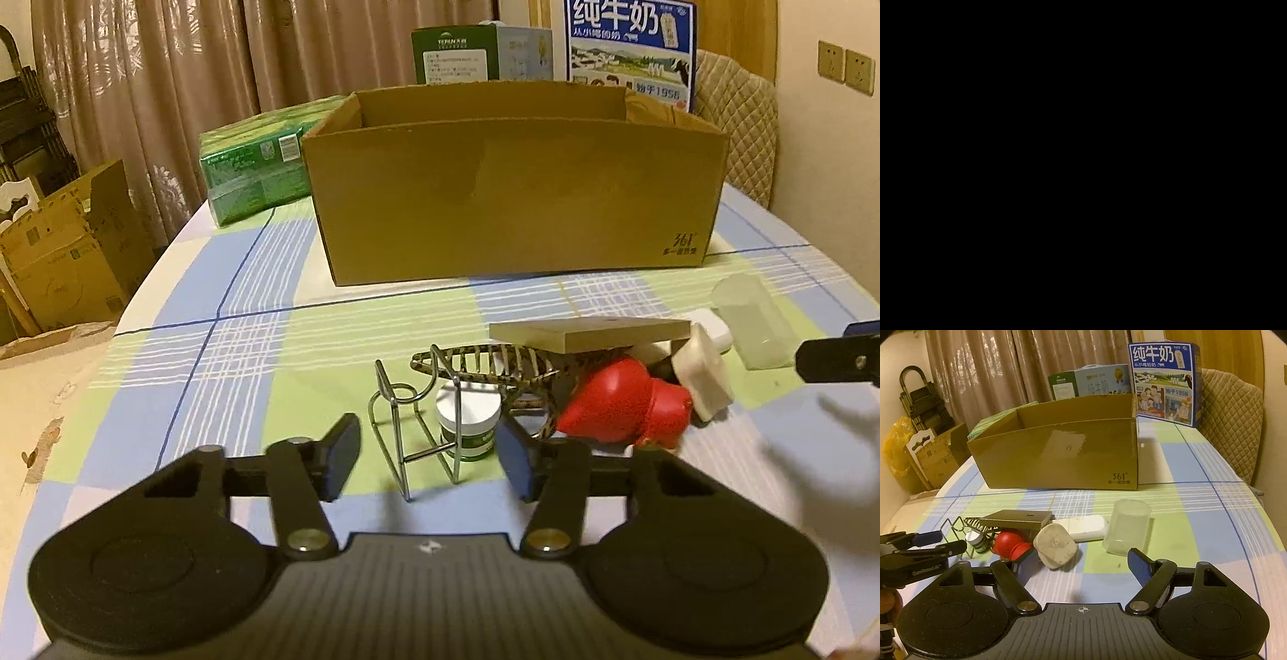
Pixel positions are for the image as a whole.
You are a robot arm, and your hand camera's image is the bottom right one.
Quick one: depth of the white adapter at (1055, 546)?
~22.1 cm
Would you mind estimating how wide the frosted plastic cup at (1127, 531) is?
~6.1 cm
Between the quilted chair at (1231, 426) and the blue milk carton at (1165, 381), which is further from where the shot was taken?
The quilted chair
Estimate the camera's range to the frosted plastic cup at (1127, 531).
~23.9 cm
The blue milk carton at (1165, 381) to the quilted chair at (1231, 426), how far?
~34.7 cm
